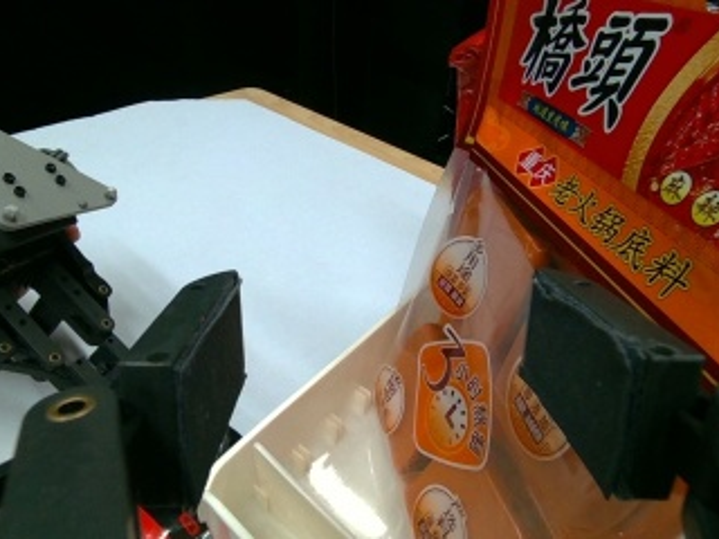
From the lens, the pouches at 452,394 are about 8.0 in away.
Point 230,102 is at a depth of 25.7 in.
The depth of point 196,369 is 2.8 in.
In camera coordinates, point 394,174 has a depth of 20.7 in.
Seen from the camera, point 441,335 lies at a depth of 8.5 in.
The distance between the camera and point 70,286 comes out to 10.3 in.
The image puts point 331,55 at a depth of 61.8 in.
